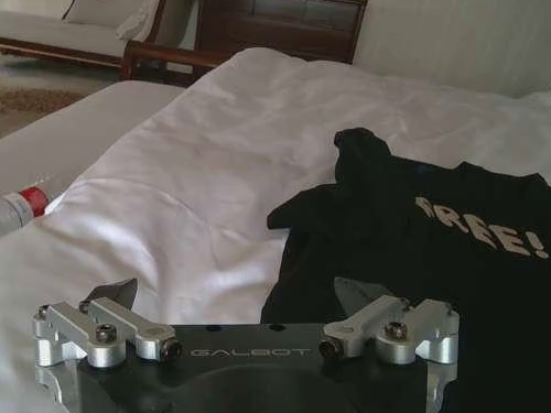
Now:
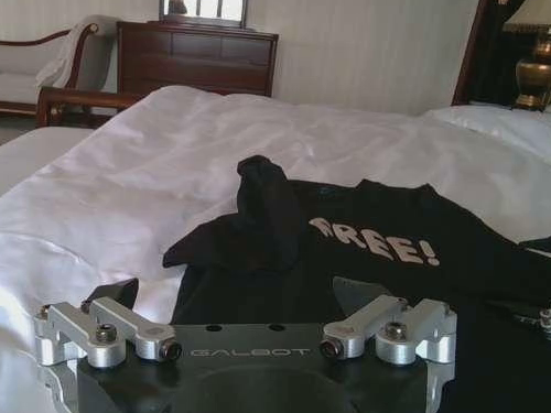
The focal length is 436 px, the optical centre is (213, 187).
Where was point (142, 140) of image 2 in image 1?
[234, 101]
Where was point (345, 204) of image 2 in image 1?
[446, 186]
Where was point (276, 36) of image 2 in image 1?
[364, 0]
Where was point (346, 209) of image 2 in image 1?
[447, 191]
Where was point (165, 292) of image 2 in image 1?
[272, 253]
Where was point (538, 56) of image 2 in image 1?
out of view
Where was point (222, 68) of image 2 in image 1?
[303, 32]
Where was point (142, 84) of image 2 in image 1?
[220, 43]
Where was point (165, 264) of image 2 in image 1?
[270, 226]
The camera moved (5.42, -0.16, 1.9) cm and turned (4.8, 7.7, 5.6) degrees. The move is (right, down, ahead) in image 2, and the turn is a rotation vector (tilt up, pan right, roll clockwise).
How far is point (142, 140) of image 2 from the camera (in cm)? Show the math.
In image 1: (234, 101)
Lens distortion: small
Corrected for the turn = (234, 101) rotated by (-4.8, -7.7, -5.6) degrees = (169, 139)
Shift in x = 169 - 142 = 27 px
Pixels from centre = 169 - 213 = -44 px
Depth = (focal length × move right - pixels from centre × move ahead) / shift = (436 × 5.42 - (-44) × 1.9) / 27 = (2363.12 - (-83.6)) / 27 = 2446.72 / 27 = 90.6 cm
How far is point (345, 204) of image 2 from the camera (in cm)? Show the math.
In image 1: (446, 186)
Lens distortion: small
Corrected for the turn = (446, 186) rotated by (-4.8, -7.7, -5.6) degrees = (376, 203)
Shift in x = 376 - 345 = 31 px
Pixels from centre = 376 - 213 = 163 px
Depth = (focal length × move right - pixels from centre × move ahead) / shift = (436 × 5.42 - 163 × 1.9) / 31 = (2363.12 - 309.7) / 31 = 2053.42 / 31 = 66.2 cm
